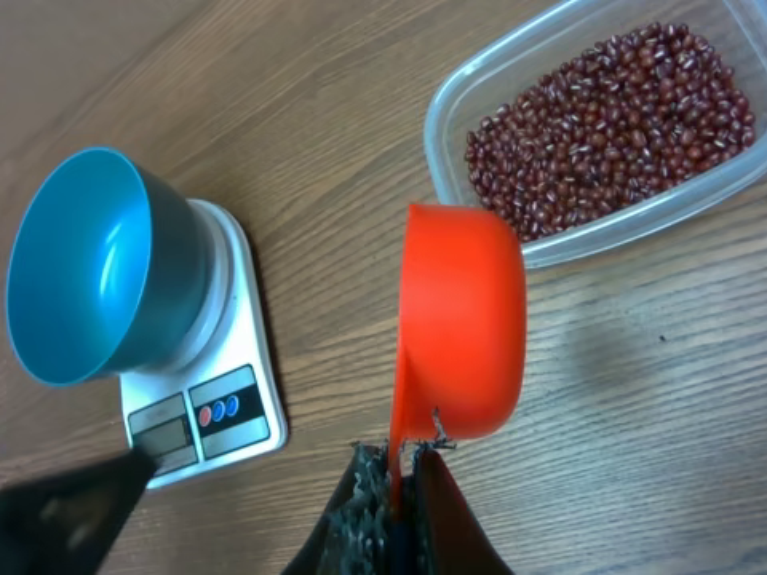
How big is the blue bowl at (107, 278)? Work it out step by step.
Physical size ≈ 16.8 cm
Opposite edges: (38, 377), (163, 182)
Size in pixels = √((163 − 38)² + (377 − 182)²) = 232 px
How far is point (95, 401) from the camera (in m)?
0.483
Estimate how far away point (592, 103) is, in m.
0.262
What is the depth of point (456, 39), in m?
0.365
